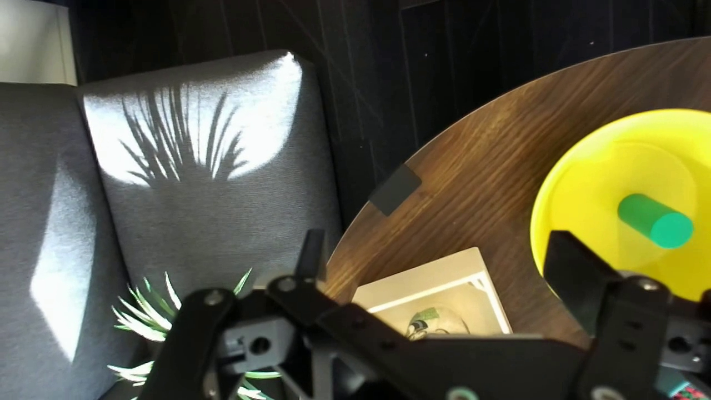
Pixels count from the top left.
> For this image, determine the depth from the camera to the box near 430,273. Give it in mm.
approximately 389 millimetres
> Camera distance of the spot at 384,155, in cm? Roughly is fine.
approximately 143 centimetres
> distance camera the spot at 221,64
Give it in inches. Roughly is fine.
approximately 45 inches
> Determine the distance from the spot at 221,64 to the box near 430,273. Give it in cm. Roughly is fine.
approximately 98 centimetres
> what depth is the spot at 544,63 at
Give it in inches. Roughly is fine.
approximately 50 inches
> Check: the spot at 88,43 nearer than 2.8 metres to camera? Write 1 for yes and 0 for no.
1
